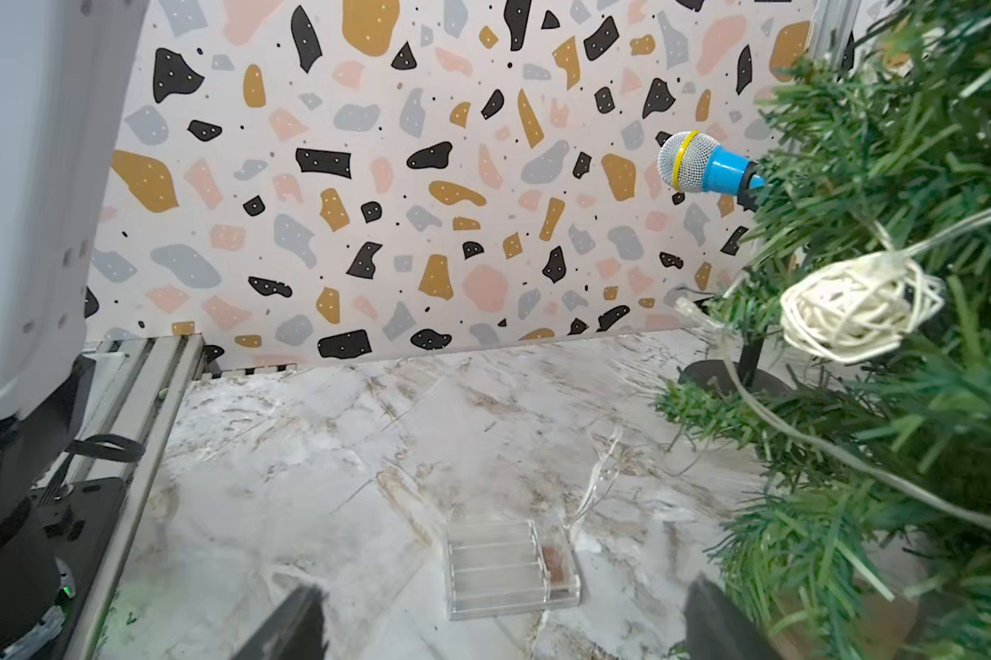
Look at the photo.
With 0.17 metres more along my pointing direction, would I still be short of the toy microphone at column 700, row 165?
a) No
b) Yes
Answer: b
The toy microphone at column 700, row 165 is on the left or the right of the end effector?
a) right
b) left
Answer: a
